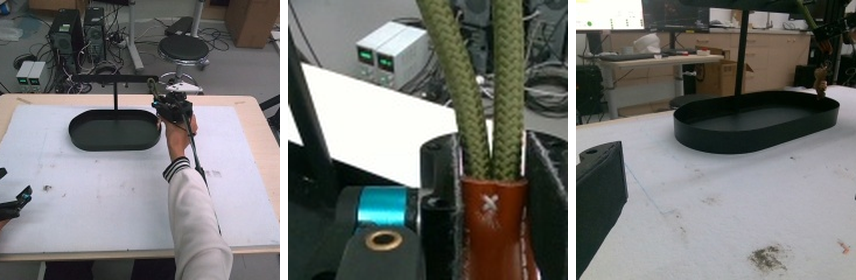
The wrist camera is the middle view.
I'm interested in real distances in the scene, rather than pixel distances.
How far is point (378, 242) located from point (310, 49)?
1809mm

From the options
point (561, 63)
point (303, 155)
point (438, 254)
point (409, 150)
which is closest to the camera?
point (438, 254)

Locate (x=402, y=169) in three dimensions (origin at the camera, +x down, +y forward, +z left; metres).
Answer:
(0.022, 0.321, 0.018)

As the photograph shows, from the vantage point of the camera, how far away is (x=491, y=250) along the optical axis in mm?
82

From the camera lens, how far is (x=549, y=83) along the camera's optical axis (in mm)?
1529

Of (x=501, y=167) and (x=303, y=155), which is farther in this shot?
(x=303, y=155)

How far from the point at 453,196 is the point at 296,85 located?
0.149 metres

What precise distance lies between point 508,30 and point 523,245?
0.041m

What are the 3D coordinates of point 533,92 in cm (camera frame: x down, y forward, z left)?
(-15.8, 146.5, -35.7)

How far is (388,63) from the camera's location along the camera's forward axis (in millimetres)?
1412

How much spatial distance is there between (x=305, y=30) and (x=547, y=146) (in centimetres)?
197.6

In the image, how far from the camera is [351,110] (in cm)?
37.9

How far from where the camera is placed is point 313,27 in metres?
1.948

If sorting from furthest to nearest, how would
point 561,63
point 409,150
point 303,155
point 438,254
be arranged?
point 561,63 > point 409,150 > point 303,155 > point 438,254

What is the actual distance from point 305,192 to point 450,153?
8.37 inches

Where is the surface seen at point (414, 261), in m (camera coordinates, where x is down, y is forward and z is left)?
(0.017, 0.060, 0.002)

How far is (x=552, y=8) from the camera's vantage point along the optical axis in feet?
4.932

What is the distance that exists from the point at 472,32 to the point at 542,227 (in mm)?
1489

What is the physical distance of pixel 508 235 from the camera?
0.083 m

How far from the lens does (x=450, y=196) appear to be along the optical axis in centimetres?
7.4

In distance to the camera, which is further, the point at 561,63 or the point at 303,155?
the point at 561,63

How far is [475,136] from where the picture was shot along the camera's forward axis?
8.6cm
